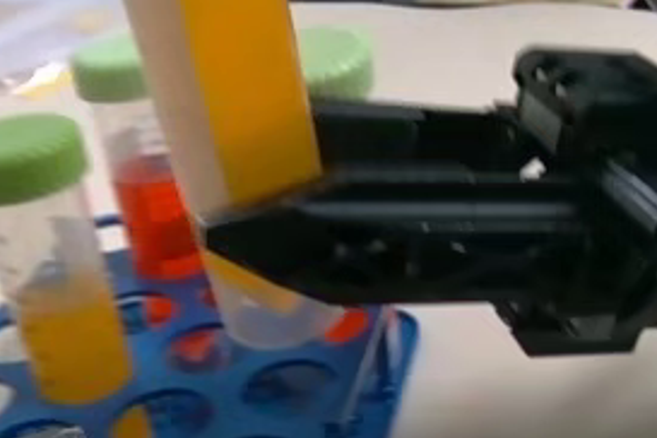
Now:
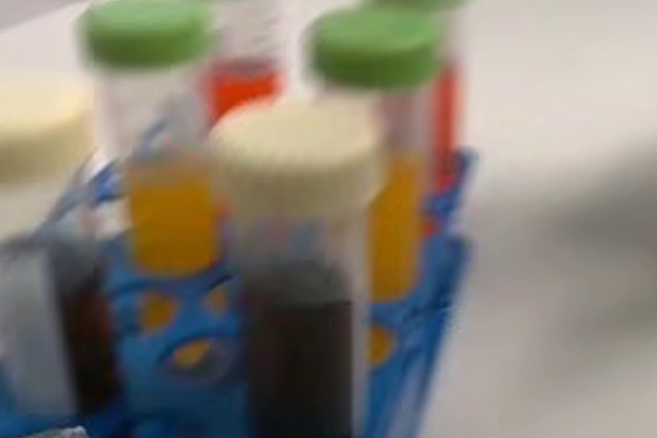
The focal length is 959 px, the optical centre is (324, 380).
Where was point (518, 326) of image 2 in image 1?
[467, 400]
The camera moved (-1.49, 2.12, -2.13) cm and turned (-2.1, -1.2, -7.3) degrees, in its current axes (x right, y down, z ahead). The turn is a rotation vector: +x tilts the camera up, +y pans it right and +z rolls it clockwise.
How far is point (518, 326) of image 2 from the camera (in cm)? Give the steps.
Same point in image 1: (467, 400)
Lens distortion: small
Corrected for the turn = (467, 400) rotated by (2.1, 1.2, 7.3) degrees = (486, 384)
Parallax in y = 384 - 326 = 58 px
Pixels from centre = 384 - 380 = 4 px
Depth = (focal length * move down - pixels from centre * move ahead) / parallax = (959 * 2.12 - 4 * (-2.13)) / 58 = (2033.08 - (-8.52)) / 58 = 2041.6 / 58 = 35.2 cm
